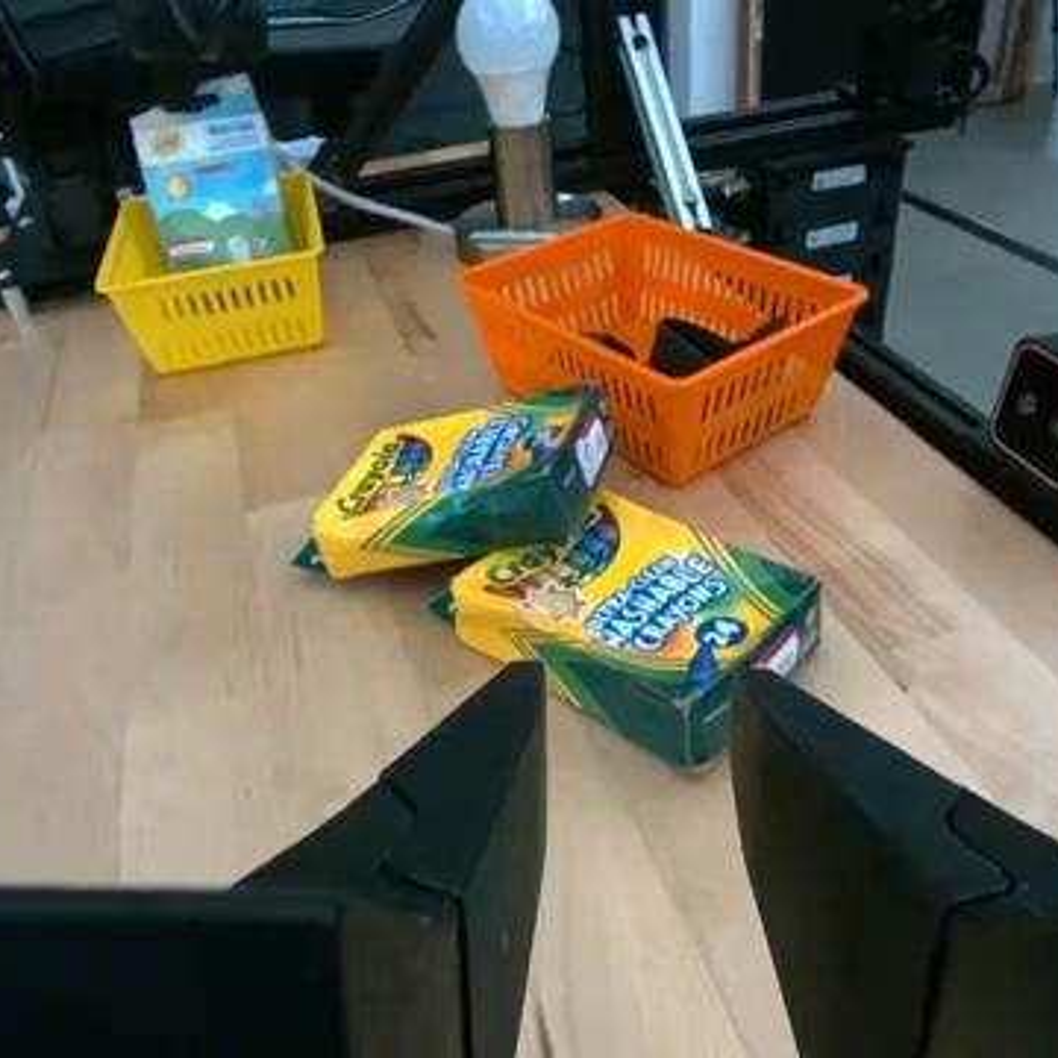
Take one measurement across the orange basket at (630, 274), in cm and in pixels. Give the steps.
Actual span ≈ 16.5 cm
Edges: (462, 284), (816, 402)
Span in pixels = √((816 - 462)² + (402 - 284)²) = 373 px
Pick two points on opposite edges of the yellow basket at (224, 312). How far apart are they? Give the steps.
Actual span ≈ 11.0 cm
Edges: (99, 293), (320, 259)
Span in pixels = √((320 - 99)² + (293 - 259)²) = 224 px
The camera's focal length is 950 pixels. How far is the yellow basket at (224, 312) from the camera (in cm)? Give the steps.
Distance = focal length · actual span / span in pixels = 950 · 11.0 / 224 = 46.7 cm
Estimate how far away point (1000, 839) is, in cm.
6.6
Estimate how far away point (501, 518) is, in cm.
31.2
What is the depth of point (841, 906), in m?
0.07
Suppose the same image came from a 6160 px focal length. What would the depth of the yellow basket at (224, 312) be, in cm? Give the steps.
Distance = focal length · actual span / span in pixels = 6160 · 11.0 / 224 = 302.5 cm
